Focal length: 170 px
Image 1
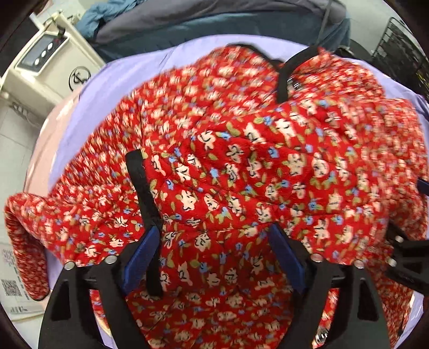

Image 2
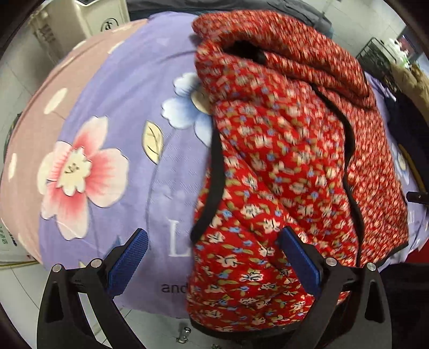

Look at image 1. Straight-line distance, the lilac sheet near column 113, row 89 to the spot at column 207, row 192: 270 millimeters.
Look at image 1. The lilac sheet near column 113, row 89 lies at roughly 221 millimeters from the camera.
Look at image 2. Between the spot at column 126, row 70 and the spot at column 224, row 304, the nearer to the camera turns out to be the spot at column 224, row 304.
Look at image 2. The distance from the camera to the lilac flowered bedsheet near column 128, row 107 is 201 millimeters.
